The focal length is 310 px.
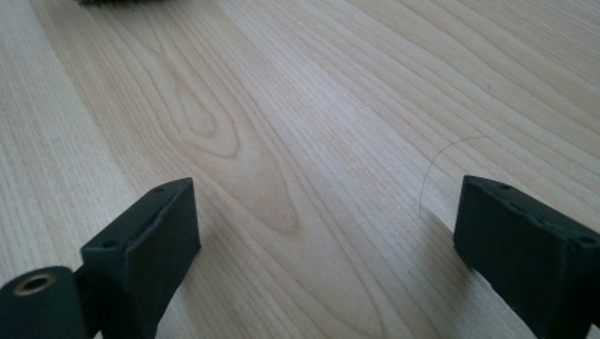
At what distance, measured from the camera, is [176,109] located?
0.127m

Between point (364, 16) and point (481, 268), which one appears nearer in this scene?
point (481, 268)

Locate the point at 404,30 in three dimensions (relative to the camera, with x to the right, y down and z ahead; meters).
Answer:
(0.051, -0.067, 0.150)

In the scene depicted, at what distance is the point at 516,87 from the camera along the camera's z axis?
0.434 ft

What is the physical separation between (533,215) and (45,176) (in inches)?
5.91

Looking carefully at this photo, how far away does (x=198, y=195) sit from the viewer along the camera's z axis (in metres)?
0.109

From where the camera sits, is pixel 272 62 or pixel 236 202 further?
pixel 272 62

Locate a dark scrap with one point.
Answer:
(113,0)

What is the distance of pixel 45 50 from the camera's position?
5.70 inches

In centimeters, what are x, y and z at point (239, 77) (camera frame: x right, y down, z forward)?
(-2.6, -4.0, 13.6)

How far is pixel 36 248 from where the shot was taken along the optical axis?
0.330 feet

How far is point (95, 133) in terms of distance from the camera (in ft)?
0.400

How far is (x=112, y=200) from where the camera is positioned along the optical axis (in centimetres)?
10.8

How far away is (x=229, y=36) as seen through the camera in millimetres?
149

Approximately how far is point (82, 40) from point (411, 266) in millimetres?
175

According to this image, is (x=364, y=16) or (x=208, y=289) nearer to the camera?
(x=208, y=289)

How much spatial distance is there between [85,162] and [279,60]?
8.9 cm

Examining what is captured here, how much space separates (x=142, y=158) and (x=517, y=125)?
146mm
